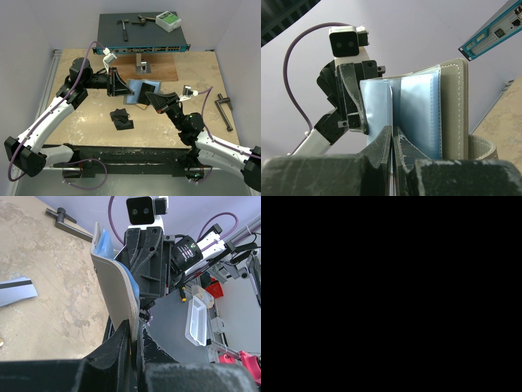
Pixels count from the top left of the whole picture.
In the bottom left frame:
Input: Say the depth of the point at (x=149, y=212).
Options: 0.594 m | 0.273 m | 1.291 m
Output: 0.273 m
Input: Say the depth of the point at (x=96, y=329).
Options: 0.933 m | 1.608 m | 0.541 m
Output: 0.541 m
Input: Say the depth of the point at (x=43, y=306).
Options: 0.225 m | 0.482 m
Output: 0.482 m
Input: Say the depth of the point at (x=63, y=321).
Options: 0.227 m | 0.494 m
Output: 0.494 m
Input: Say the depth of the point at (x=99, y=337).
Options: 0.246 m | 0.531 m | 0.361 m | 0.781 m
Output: 0.531 m
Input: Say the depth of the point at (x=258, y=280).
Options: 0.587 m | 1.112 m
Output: 0.587 m
